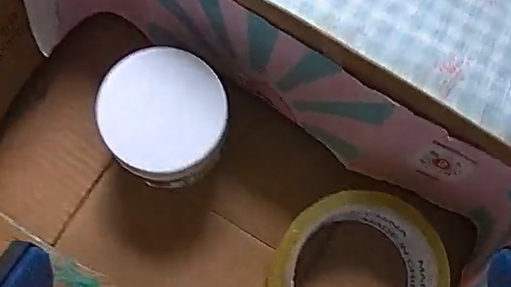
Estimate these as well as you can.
<question>Is the white lid seen at (159, 105) over 6 inches wide?</question>
<answer>no</answer>
<question>hey, quick one: which side does the white lid seen at (159, 105) need to scoot toward to be centred horizontally in the picture?</question>
<answer>right</answer>
